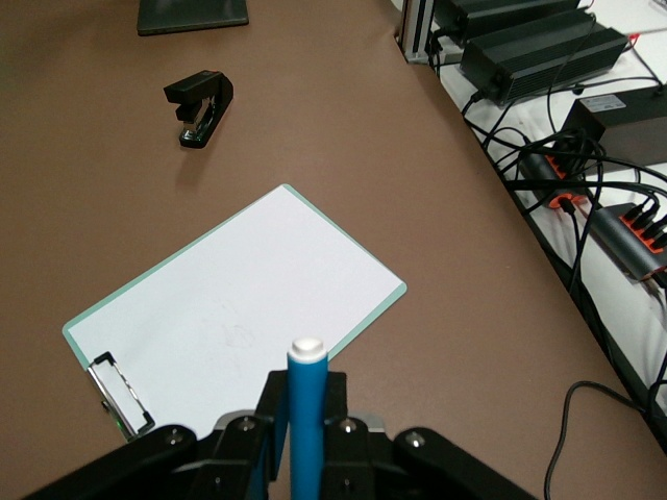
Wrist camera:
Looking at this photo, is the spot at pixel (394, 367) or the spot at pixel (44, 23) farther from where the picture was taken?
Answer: spot at pixel (44, 23)
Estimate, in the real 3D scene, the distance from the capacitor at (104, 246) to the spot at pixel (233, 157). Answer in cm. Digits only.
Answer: Not visible
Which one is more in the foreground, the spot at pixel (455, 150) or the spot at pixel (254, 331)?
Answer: spot at pixel (254, 331)
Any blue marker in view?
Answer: Yes
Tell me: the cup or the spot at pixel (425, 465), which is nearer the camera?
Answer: No cup in view
